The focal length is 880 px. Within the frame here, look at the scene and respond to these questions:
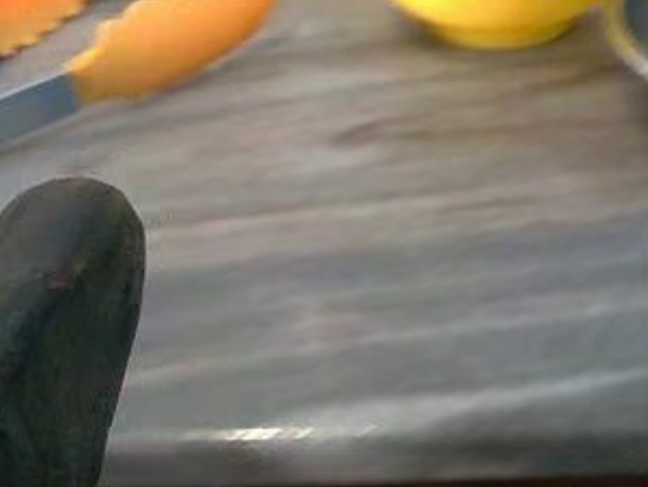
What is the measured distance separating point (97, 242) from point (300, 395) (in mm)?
126

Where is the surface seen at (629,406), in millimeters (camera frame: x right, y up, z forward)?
(68, -36, 193)

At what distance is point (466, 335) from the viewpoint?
0.215 meters

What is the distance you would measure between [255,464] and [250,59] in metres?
0.182

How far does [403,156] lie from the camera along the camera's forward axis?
276mm

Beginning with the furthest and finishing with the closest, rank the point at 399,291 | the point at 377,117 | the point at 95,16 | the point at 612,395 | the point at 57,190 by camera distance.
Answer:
the point at 95,16 → the point at 377,117 → the point at 399,291 → the point at 612,395 → the point at 57,190

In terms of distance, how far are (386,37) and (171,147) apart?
100 mm

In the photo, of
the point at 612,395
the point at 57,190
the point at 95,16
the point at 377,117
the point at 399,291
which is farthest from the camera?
the point at 95,16

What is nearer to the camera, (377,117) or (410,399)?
(410,399)

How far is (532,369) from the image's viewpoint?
20.4cm

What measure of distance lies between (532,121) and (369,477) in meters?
0.135

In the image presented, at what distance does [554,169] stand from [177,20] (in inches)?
5.65

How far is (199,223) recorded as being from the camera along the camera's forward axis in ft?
0.862

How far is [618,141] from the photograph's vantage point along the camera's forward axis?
26.6 centimetres

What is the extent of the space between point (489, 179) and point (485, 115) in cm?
3.7

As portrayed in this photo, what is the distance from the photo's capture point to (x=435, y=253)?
238mm

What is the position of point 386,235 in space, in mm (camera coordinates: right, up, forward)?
(18, 3, 247)

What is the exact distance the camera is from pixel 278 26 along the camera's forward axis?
0.356 m

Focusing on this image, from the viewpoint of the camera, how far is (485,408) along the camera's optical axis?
19.7 cm

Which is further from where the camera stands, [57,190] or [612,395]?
[612,395]

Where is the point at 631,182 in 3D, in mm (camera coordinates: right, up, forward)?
(90, 18, 251)

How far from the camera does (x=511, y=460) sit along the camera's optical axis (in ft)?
0.641

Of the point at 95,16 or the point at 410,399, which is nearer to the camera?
the point at 410,399
